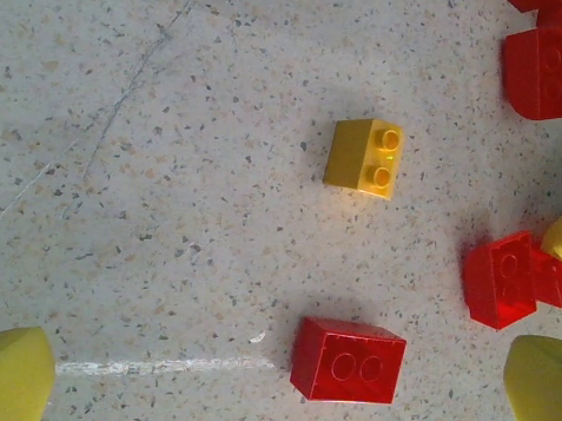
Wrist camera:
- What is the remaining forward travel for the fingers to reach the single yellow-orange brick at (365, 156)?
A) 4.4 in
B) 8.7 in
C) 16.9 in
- A
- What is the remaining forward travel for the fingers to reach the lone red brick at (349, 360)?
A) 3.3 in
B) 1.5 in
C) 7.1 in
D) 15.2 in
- A
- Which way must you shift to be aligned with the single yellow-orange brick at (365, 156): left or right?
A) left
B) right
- B
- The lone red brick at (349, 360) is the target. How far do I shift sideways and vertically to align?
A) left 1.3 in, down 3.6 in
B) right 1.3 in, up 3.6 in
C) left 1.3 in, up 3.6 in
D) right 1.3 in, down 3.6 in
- D
